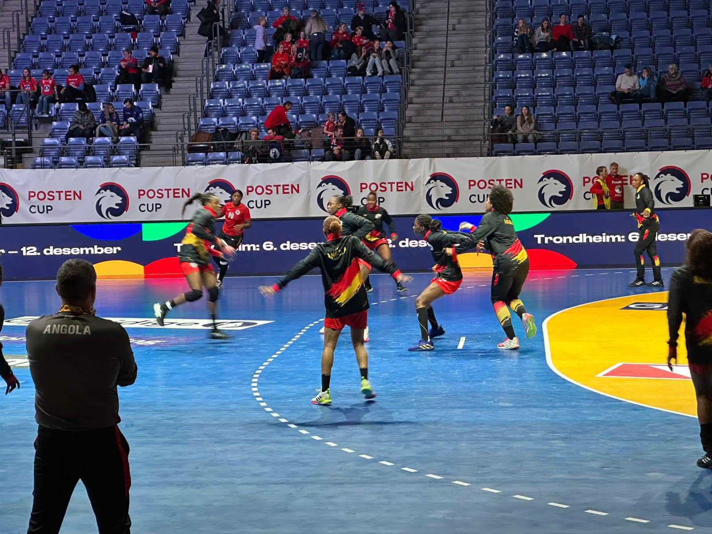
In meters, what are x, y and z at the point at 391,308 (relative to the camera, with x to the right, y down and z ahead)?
(0.68, 0.79, 17.03)

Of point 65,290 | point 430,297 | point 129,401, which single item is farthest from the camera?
point 430,297

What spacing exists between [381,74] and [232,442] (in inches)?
824

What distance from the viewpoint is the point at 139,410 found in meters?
9.36

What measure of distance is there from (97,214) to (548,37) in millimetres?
14414

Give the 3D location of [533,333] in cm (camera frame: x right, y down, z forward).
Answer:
(237, 88, 1198)

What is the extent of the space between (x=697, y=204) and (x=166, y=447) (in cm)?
1882

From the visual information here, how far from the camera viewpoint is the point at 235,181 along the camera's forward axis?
2438cm

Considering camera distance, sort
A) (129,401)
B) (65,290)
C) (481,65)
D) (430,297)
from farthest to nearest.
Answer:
(481,65) → (430,297) → (129,401) → (65,290)

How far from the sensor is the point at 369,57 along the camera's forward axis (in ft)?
91.3

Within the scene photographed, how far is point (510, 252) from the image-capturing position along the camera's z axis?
1230cm

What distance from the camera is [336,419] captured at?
8.82 metres

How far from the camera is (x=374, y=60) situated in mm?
27578

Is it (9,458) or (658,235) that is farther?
(658,235)

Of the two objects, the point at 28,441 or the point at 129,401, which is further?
the point at 129,401

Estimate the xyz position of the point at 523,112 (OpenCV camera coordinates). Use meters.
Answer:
(4.61, -4.24, 24.67)

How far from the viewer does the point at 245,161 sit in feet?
82.8

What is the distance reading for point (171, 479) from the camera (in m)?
6.91

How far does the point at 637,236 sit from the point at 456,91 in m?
7.75

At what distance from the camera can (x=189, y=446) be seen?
789cm

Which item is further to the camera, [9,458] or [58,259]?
[58,259]

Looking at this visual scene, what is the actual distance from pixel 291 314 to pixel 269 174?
8548mm

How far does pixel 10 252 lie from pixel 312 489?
1957 cm
